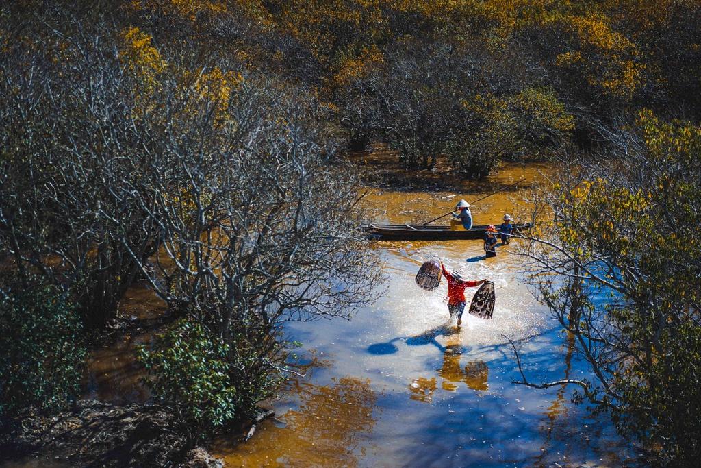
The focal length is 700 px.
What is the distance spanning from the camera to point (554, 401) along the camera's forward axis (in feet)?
43.3

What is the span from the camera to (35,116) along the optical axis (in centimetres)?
1362

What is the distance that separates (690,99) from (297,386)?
24.7 meters

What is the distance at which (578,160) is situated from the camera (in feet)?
70.8

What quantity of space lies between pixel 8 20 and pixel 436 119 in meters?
17.0

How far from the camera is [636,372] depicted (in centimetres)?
957

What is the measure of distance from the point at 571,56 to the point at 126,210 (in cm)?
2682

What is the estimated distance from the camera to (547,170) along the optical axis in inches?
1262

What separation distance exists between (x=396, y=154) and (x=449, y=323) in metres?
19.7

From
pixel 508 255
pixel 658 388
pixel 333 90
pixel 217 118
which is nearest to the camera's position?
pixel 658 388

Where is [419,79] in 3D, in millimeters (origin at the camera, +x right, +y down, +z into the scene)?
(3215, -7230, 32500)

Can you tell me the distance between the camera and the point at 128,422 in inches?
450

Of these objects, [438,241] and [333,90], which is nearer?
[438,241]

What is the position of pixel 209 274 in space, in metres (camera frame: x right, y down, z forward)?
(-2.22, 0.63, 10.92)

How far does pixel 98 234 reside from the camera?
40.6 ft

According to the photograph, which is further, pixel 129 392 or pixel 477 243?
pixel 477 243

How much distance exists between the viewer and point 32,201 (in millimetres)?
14016

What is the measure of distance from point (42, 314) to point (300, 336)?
6.38 m

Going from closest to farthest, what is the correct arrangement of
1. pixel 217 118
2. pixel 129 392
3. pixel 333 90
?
pixel 129 392, pixel 217 118, pixel 333 90

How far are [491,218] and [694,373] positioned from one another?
16.7 metres

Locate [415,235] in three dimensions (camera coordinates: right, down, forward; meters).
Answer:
(2.08, 0.04, 22.11)

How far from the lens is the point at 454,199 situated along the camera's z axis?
27.7m

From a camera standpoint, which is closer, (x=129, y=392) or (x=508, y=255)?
(x=129, y=392)
